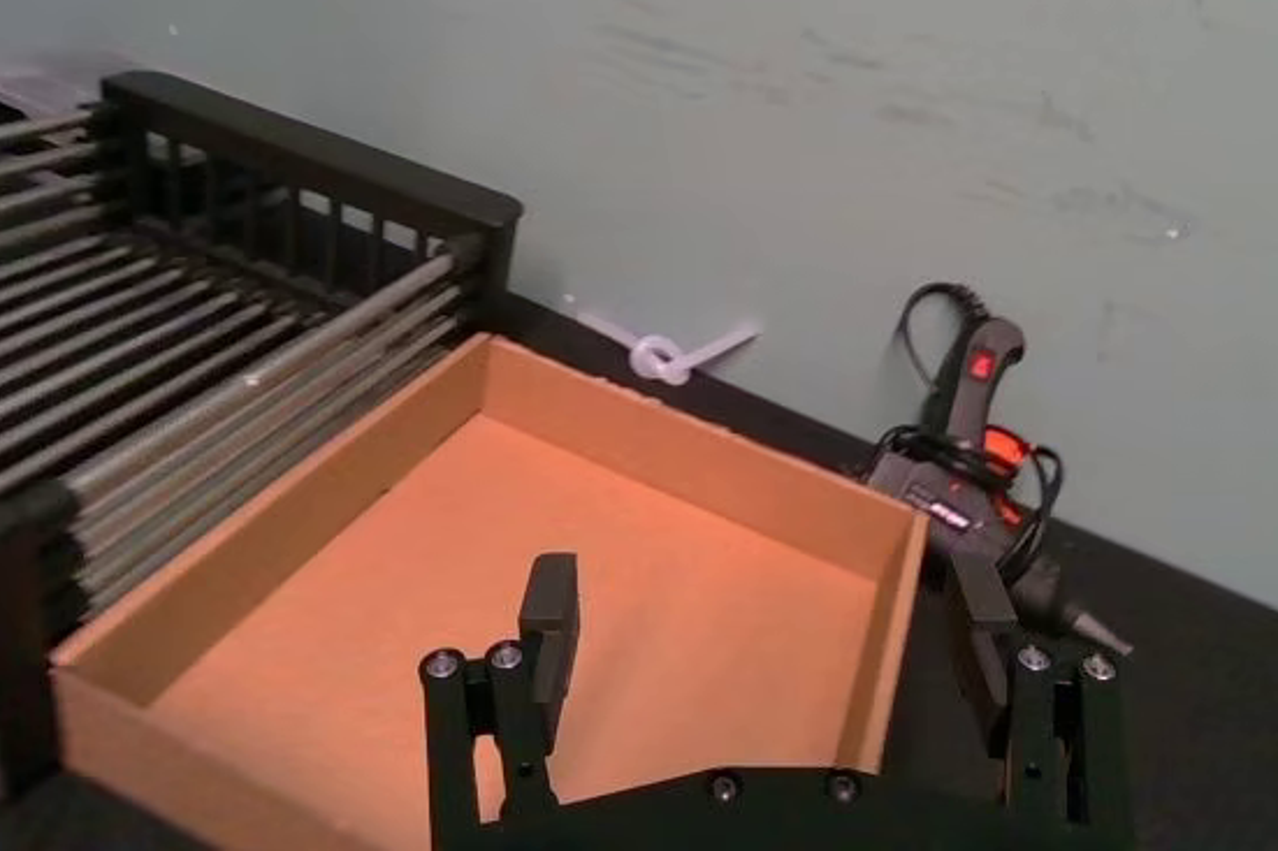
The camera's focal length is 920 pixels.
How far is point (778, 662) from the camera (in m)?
0.323
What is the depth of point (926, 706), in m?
0.323
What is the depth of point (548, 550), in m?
0.345
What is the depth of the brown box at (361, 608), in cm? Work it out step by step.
Real size ≈ 27.2 cm
Opposite edges: (56, 661), (913, 513)
Apparent size = √((913 - 56)² + (661 - 513)²) = 870 px
Distance from the camera = focal length · real size / apparent size = 920 · 27.2 / 870 = 28.8 cm
